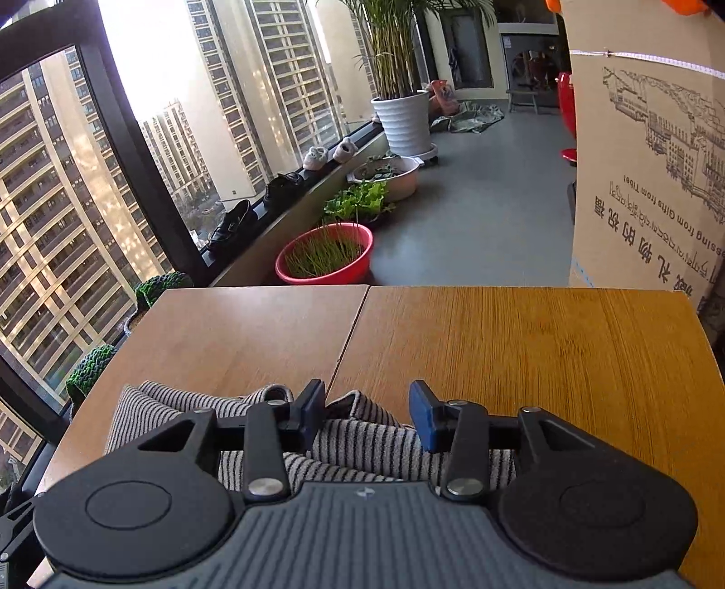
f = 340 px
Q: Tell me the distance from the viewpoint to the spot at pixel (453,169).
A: About 1.73 m from the camera.
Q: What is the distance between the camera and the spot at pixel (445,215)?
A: Estimated at 1.38 m.
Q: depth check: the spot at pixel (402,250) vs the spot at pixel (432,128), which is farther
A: That would be the spot at pixel (432,128).
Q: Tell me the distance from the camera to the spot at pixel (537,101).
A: 2.60 m.
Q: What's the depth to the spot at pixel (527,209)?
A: About 1.29 m from the camera.
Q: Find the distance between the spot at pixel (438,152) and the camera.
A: 1.98 m from the camera.
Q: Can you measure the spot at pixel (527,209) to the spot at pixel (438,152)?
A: It's about 0.93 m.
